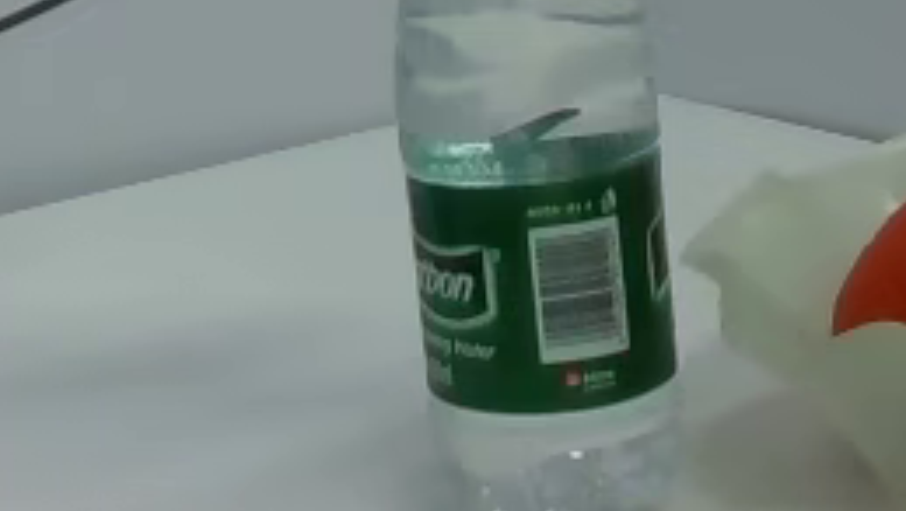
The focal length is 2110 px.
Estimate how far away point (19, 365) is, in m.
0.697
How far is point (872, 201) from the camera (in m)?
0.591
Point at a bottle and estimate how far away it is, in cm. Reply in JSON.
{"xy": [526, 68], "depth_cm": 46.8}
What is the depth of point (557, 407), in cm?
47.5
